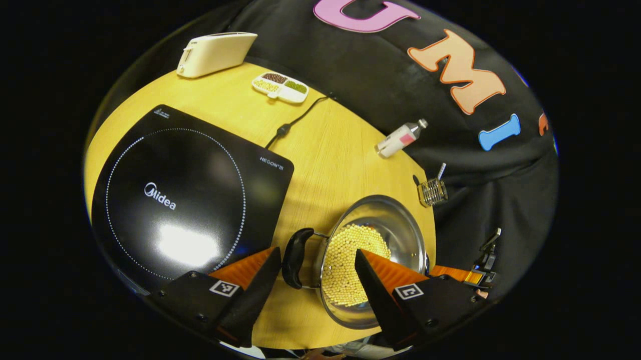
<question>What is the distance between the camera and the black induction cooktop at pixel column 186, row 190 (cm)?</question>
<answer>12.6</answer>
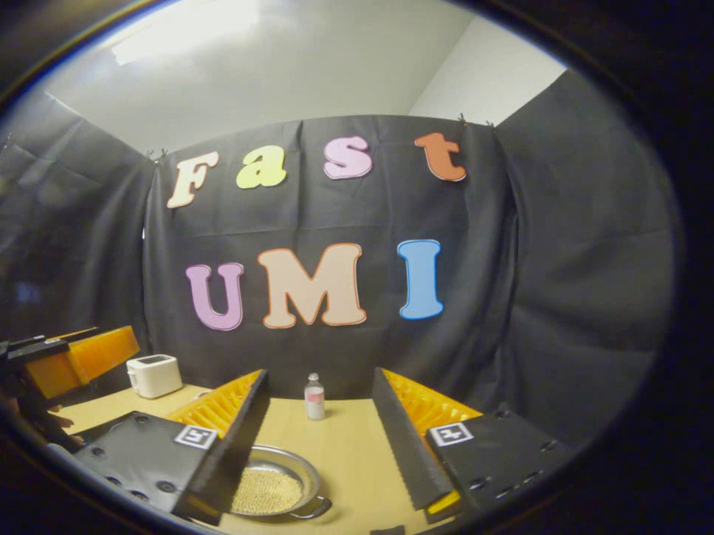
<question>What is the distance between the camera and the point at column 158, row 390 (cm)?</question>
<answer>55.0</answer>
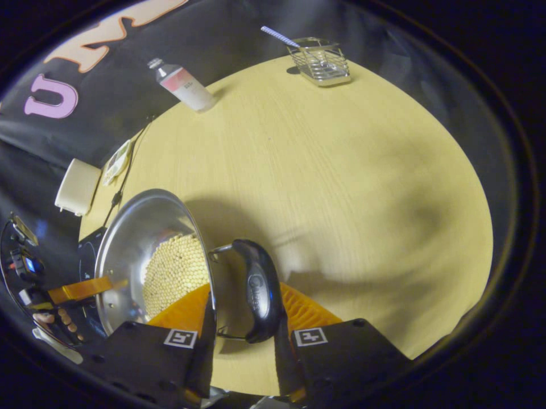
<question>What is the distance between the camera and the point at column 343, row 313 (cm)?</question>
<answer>14.0</answer>
